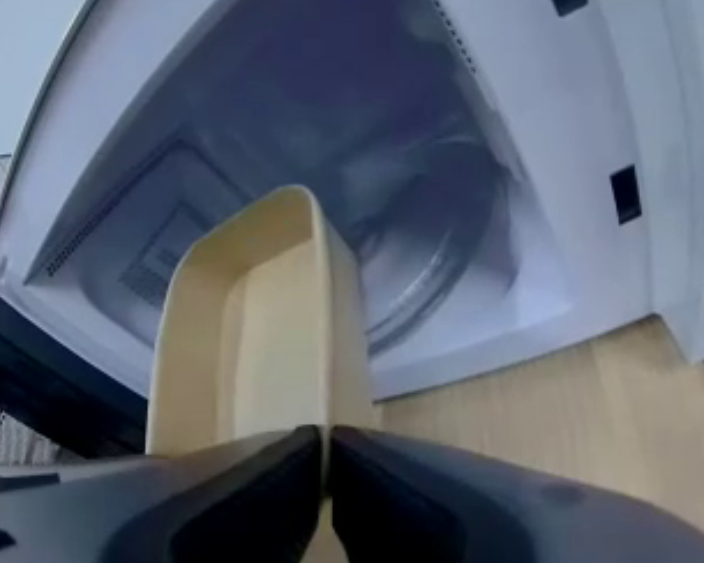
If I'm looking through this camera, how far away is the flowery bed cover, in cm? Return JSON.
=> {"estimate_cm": null}
Not the pixel distance, the real one: how far is the container at x=238, y=319 from pixel x=624, y=333, in cm? Return JSON.
=> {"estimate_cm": 22}
